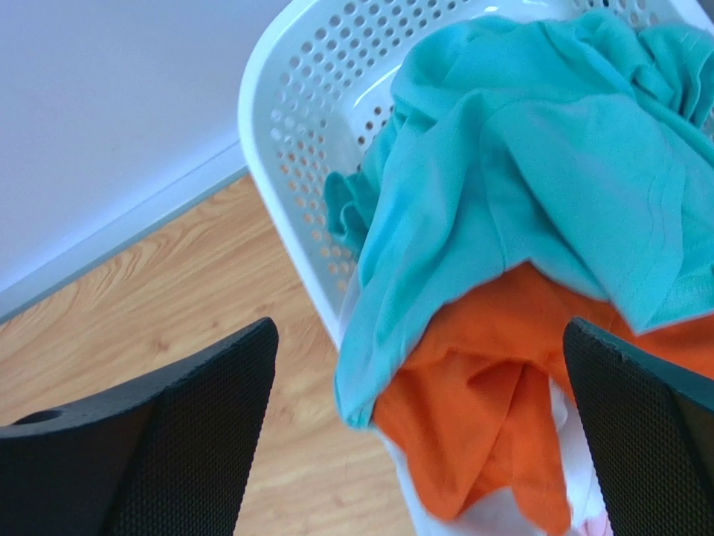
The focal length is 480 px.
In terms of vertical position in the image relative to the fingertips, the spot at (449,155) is further up.
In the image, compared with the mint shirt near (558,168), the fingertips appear lower.
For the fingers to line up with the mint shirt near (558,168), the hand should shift 0.060 meters right.
